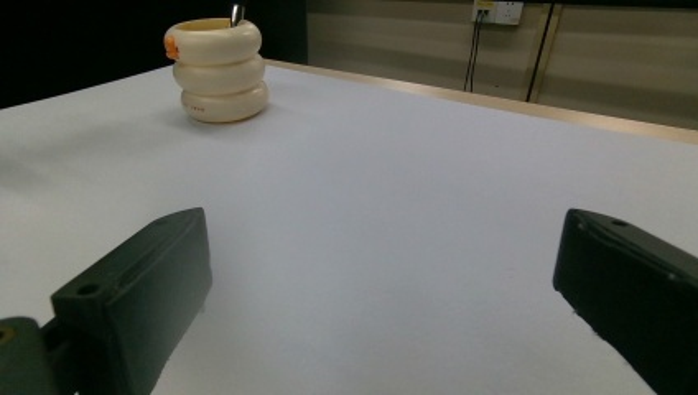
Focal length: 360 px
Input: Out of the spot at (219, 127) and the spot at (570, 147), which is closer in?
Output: The spot at (570, 147) is closer to the camera.
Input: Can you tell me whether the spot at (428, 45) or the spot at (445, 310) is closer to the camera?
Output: Looks like the spot at (445, 310).
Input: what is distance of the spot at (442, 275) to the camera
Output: 21.2 centimetres, roughly.
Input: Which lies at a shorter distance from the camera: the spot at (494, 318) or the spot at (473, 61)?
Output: The spot at (494, 318) is closest.
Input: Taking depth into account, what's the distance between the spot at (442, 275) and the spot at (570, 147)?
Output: roughly 22.4 centimetres
